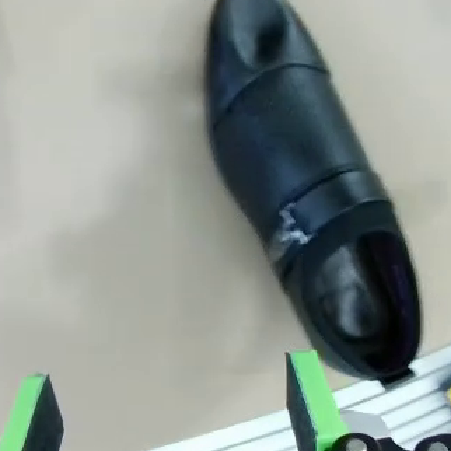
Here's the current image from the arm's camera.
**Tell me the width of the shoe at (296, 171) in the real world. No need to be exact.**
8 cm

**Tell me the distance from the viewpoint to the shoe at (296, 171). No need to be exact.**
29 cm

